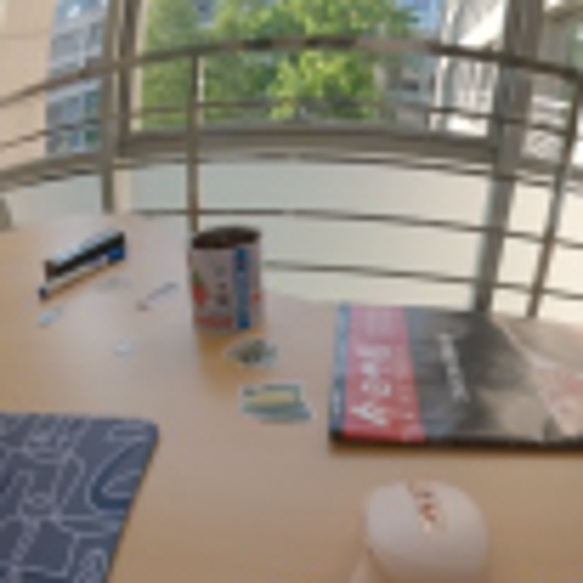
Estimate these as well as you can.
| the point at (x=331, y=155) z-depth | 1.7 m |
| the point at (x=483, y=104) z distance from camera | 1.6 m |
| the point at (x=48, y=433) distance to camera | 0.3 m |
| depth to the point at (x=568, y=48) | 1.4 m |
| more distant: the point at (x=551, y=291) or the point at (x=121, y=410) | the point at (x=551, y=291) |
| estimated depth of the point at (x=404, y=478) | 0.3 m |
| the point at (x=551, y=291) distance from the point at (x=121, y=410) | 1.7 m |
